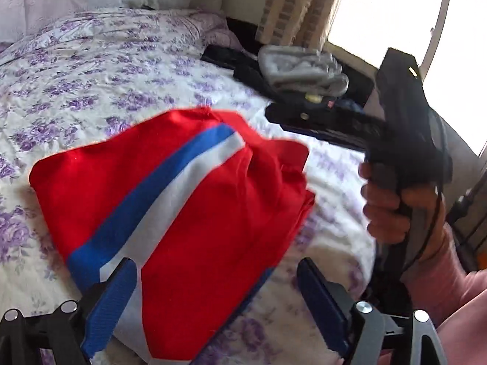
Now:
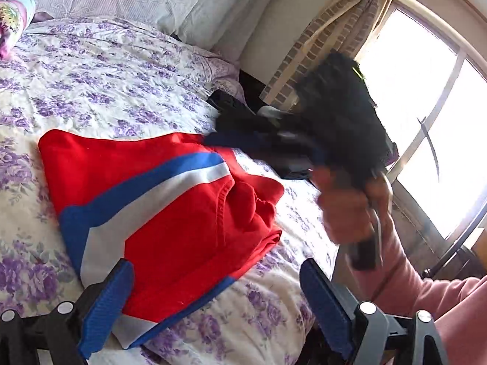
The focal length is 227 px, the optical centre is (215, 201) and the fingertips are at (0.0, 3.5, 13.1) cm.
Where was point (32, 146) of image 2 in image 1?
[22, 192]
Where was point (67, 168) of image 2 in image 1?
[63, 201]
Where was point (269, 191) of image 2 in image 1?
[293, 155]
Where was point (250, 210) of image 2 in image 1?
[276, 185]
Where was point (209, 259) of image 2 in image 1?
[240, 260]
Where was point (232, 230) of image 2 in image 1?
[260, 216]
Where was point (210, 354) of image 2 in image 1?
[257, 360]
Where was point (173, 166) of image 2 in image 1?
[179, 156]
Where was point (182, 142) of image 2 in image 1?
[182, 120]
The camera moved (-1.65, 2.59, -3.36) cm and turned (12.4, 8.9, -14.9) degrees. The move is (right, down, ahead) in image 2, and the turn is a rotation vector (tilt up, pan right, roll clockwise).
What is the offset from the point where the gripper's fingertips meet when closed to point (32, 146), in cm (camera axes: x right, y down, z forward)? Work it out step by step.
Same point in image 1: (22, 192)
Lens distortion: too large to triangulate
Depth ≈ 15.5 cm
Right of the camera ≈ -17.1 cm
Down from the camera ≈ -5.1 cm
Offset = (right, down, depth) − fingertips = (-17.1, -5.1, 15.5) − (0.0, 3.5, 13.1) = (-17.1, -8.6, 2.4) cm
Is that point where the fingertips would close? no
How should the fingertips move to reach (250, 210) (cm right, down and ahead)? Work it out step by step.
Same point in image 1: (276, 185)
Lens distortion: small
Corrected for the turn = (276, 185) rotated by (-12.4, -8.9, 14.9) degrees = (236, 245)
Disparity in y = 245 − 210 = 35 px
Pixels from centre = 245 − 201 = 44 px
Depth = (focal length × move down − pixels from centre × move ahead) / disparity = (227 × 2.59 − 44 × (-3.36)) / 35 = (587.93 − (-147.84)) / 35 = 735.77 / 35 = 21.0 cm
Right of the camera = (x − centre x) × depth / focal length = (250 − 215) × 21.0 / 227 = 3.2 cm
Down from the camera = (y − centre y) × depth / focal length = (210 − 201) × 21.0 / 227 = 0.8 cm
Offset = (right, down, depth) − fingertips = (3.2, 0.8, 21.0) − (0.0, 3.5, 13.1) = (3.2, -2.7, 7.9) cm
Is that point where the fingertips would close? no
